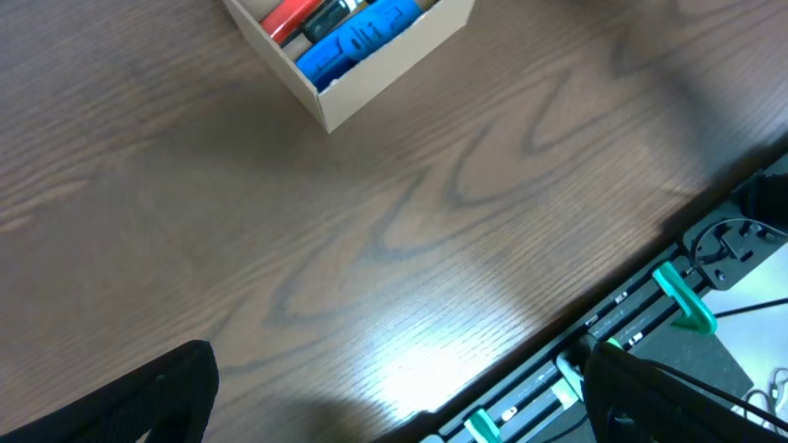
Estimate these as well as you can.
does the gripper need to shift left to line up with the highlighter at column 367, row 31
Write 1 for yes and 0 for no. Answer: 1
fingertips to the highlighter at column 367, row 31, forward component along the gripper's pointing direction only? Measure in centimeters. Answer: roughly 36.2 cm
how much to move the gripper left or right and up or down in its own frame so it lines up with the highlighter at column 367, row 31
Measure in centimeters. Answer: left 2.9 cm and up 6.8 cm
